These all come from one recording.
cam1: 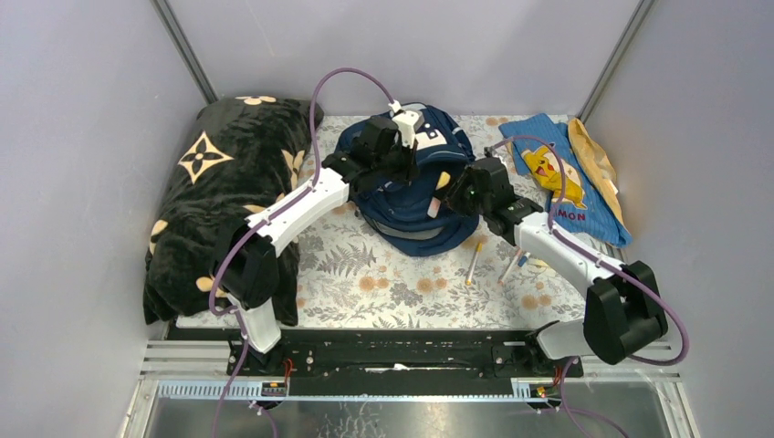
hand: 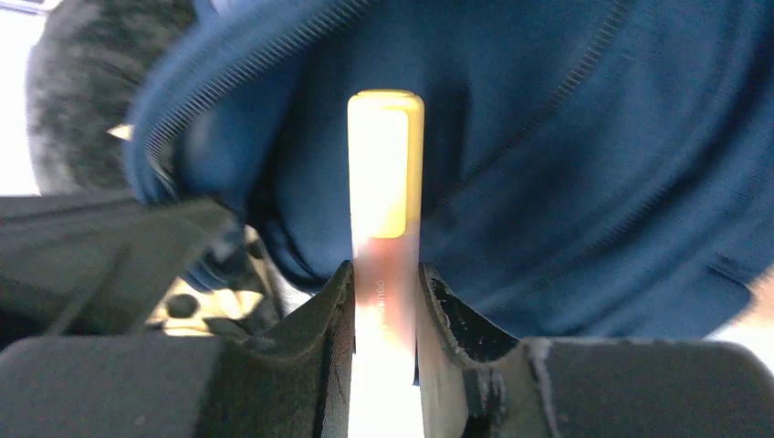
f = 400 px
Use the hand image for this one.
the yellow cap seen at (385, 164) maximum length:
2 in
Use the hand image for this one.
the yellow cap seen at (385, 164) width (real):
1 in
